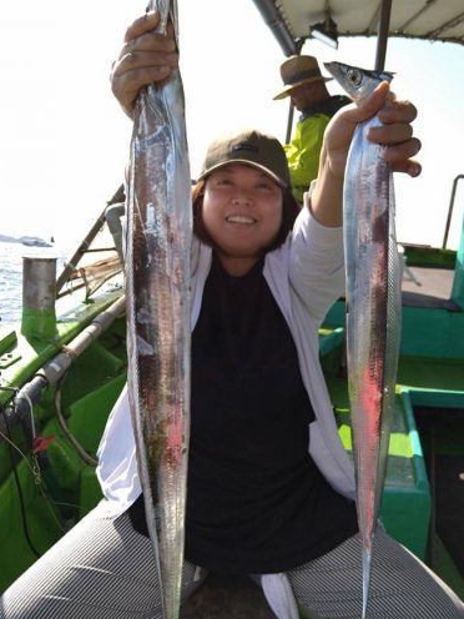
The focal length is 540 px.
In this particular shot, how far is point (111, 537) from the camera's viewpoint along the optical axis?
187 centimetres

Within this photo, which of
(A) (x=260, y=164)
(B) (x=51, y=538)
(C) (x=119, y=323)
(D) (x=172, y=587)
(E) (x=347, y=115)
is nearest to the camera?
(D) (x=172, y=587)

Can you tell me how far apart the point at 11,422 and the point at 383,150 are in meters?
2.11

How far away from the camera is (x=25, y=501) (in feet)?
8.92

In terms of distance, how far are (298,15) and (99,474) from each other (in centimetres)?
660

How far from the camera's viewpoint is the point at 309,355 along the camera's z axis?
1.98m

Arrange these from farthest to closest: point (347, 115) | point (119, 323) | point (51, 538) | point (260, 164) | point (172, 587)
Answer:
point (119, 323) > point (51, 538) > point (260, 164) > point (347, 115) > point (172, 587)

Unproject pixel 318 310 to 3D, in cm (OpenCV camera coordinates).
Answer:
(33, 0, 204)

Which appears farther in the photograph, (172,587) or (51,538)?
(51,538)

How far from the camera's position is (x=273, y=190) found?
2.00 m

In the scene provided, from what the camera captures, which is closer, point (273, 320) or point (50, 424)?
point (273, 320)

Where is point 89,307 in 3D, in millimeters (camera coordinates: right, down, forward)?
(-1183, -13, 4513)

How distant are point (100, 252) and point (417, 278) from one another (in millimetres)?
4027

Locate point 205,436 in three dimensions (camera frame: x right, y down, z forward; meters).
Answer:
(-0.10, 0.45, 1.91)

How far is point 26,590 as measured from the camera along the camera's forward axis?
1.71 m

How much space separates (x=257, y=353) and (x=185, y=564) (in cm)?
79

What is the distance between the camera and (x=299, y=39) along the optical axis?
7.56m

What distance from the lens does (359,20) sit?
23.1ft

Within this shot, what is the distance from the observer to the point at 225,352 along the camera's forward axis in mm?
1957

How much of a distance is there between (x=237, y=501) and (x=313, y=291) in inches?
31.5

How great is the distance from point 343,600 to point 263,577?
283mm

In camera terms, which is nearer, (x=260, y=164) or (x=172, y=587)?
(x=172, y=587)

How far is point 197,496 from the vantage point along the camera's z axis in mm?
1890
